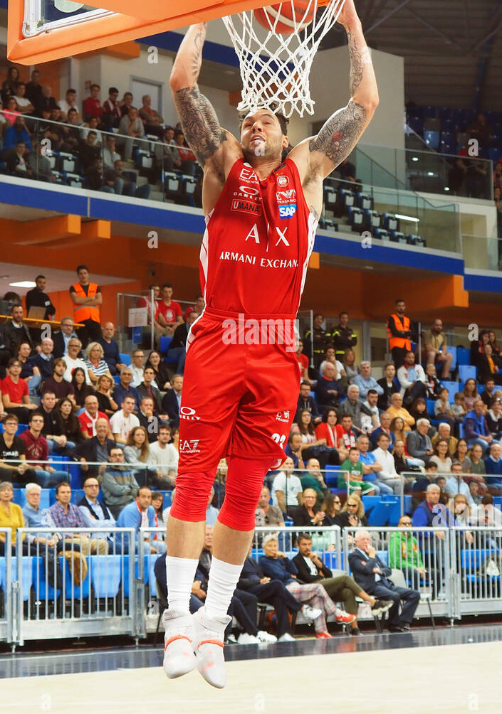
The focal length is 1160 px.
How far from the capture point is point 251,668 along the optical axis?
929cm

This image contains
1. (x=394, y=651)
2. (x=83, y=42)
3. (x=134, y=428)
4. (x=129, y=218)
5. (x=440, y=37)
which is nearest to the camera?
(x=83, y=42)

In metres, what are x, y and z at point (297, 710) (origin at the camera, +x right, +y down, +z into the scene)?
(0.27, 2.07, 6.77)

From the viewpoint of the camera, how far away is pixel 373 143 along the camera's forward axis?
86.2 ft

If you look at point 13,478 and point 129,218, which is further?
point 129,218

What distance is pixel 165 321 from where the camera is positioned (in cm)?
1900

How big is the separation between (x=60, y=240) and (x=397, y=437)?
24.5 ft

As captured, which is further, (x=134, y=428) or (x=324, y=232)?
(x=324, y=232)

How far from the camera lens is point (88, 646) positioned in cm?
1197

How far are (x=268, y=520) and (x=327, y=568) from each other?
0.86 meters

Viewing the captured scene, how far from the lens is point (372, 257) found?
2351 centimetres

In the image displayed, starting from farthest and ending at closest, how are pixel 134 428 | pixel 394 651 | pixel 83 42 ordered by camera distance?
pixel 134 428 > pixel 394 651 > pixel 83 42

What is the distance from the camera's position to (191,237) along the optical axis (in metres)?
22.5

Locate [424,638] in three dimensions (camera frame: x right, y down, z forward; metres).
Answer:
(1.87, 3.04, 12.54)

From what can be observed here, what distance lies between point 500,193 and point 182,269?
26.3ft

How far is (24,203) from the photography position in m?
19.2

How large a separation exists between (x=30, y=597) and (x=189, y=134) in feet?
24.8

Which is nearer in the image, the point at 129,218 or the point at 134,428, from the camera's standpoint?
the point at 134,428

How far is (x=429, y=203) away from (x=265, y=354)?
19854mm

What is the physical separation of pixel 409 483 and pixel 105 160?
778 cm

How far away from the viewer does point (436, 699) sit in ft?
24.0

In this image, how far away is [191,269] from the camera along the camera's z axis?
80.8 ft

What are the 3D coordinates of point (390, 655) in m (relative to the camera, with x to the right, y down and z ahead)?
(1.26, 2.69, 10.46)
